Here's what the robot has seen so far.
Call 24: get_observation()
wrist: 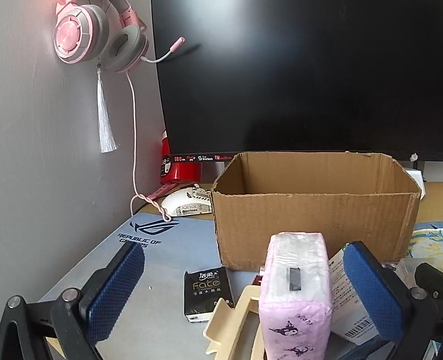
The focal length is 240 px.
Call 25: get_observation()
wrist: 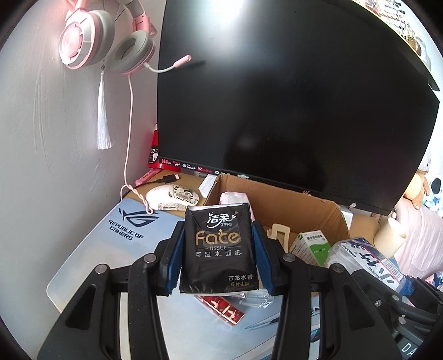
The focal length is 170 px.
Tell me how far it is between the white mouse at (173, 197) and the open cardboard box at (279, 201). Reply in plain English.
About 20.9 centimetres apart.
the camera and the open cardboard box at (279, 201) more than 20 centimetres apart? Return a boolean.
True
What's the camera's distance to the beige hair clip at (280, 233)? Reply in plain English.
Estimated at 29.4 centimetres.
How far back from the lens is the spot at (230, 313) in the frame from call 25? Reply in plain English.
Somewhere near 17.3 centimetres.
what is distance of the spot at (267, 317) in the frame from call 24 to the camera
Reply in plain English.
Estimated at 10.1 centimetres.
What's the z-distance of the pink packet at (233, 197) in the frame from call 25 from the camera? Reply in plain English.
Roughly 23.5 centimetres from the viewpoint.
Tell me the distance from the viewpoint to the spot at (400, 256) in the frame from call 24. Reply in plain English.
19.8 centimetres or so.
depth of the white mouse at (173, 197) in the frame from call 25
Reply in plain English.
34.2 centimetres from the camera.
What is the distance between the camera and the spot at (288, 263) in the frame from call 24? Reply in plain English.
Around 12.4 centimetres.
